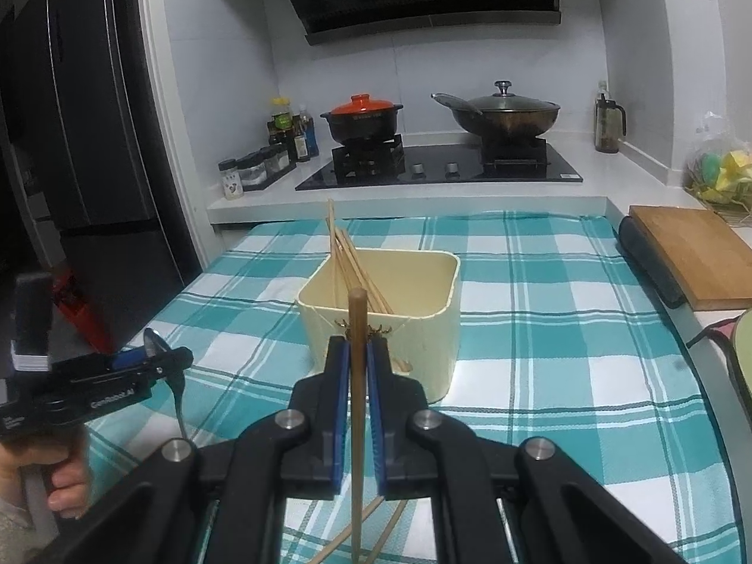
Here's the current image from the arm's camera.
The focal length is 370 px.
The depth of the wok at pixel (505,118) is 82.2cm.
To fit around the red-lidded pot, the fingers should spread 20.2cm.
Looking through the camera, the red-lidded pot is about 99.2cm away.
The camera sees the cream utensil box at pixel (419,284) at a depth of 44.3cm.
